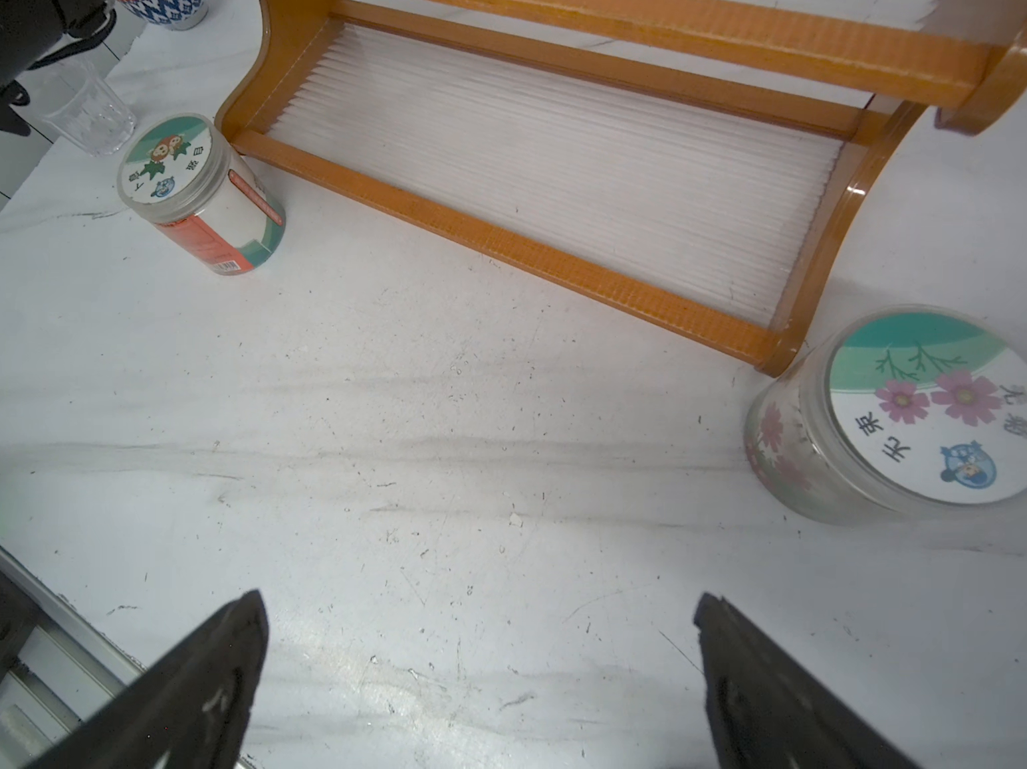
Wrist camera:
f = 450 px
To grasp the orange-labelled jar at <202, 193>, the gripper must open about 8 cm.
The flower-lid jar at <901, 413> is at a depth of 18 cm.
From the orange-labelled jar at <202, 193> to the flower-lid jar at <901, 413> it is 42 cm.
The orange-labelled jar at <202, 193> has a depth from the camera of 32 cm.
